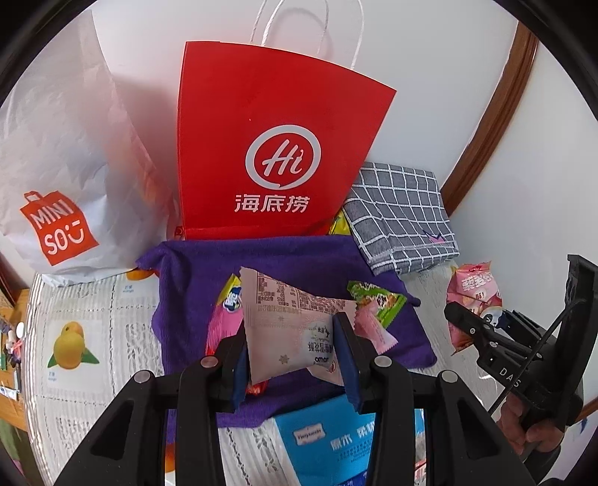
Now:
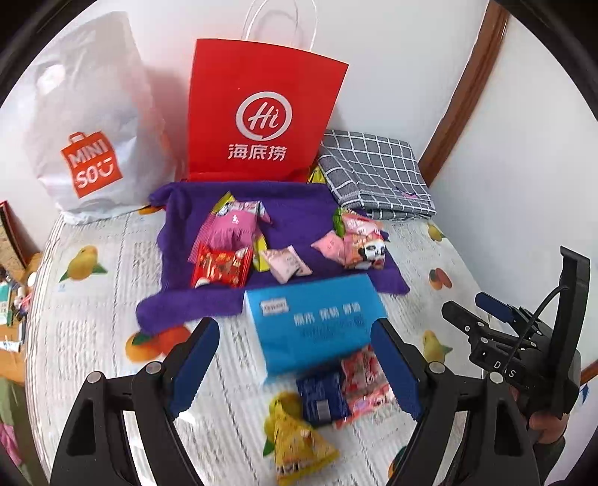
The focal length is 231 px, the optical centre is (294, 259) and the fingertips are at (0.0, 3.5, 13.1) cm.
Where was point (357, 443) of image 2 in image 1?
out of view
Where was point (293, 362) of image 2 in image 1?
[330, 482]
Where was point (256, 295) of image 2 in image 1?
[287, 422]
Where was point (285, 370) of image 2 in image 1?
out of view
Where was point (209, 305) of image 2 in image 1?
[228, 419]
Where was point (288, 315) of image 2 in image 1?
[325, 441]
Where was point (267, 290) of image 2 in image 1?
[298, 414]
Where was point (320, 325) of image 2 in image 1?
[357, 443]
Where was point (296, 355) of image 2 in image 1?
[333, 477]
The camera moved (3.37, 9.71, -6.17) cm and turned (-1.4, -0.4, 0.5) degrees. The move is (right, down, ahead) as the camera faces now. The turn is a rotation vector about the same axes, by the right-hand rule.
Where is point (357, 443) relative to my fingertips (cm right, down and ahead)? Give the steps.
Same point in image 1: out of view, so can't triangulate
Depth ~ 19.0 cm
Right of the camera ~ 7.1 cm
Down from the camera ~ 20.7 cm
Offset = (right, down, depth) - fingertips = (7.1, 20.7, 19.0) - (0.0, 3.5, 13.1) = (7.1, 17.2, 5.9) cm
Between the fingers? no
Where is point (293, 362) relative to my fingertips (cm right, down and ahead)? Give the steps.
Same point in image 1: (330, 482)
Lens distortion: too large to triangulate
Depth ~ 19.0 cm
Right of the camera ~ -0.1 cm
Down from the camera ~ 9.1 cm
Offset = (right, down, depth) - fingertips = (-0.1, 9.1, 19.0) - (0.0, 3.5, 13.1) = (-0.1, 5.6, 5.9) cm
Between the fingers? no
